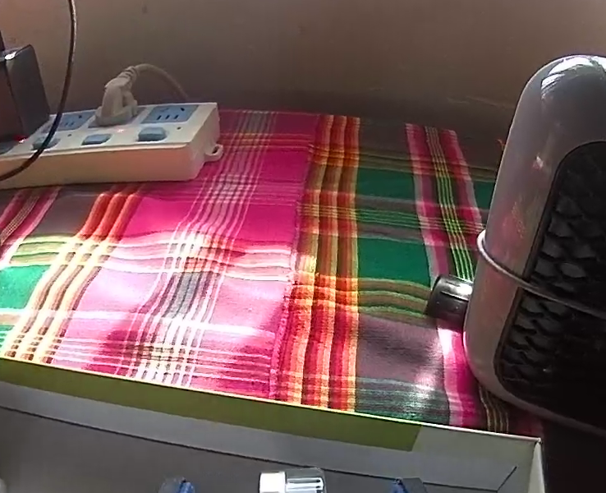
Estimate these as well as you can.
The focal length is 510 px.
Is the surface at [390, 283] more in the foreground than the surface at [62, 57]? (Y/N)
Y.
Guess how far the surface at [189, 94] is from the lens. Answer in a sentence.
The surface at [189, 94] sits 45.2 cm from the camera.
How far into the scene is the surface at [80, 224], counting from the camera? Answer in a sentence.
From the lens, the surface at [80, 224] is about 28.0 cm away.
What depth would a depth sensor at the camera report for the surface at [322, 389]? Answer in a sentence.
Relative to the camera, the surface at [322, 389] sits at a depth of 18.6 cm.
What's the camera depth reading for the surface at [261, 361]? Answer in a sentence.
The distance from the camera to the surface at [261, 361] is 19.7 cm.
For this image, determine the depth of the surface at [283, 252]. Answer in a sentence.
The z-distance from the camera to the surface at [283, 252] is 25.5 cm.
